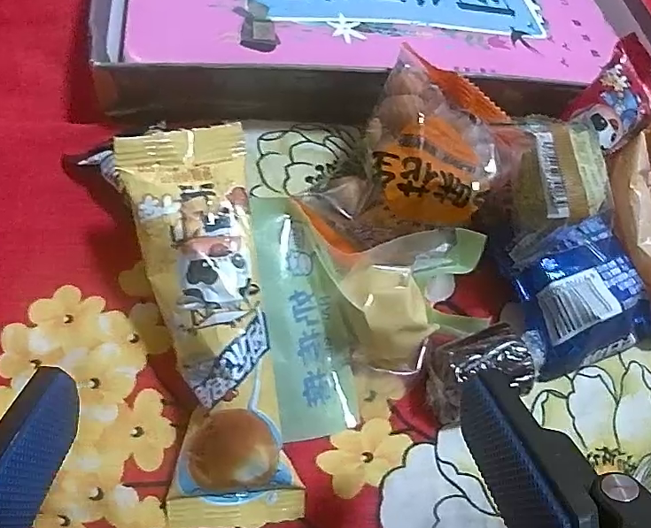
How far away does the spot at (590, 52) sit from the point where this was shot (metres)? 0.276 metres.
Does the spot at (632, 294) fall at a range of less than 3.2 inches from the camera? No.
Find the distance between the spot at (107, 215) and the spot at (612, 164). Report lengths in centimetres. 20.7 centimetres.
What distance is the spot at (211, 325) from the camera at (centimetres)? 14.2 centimetres.
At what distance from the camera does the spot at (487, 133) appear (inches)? 7.5 inches.
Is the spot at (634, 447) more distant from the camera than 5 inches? Yes.
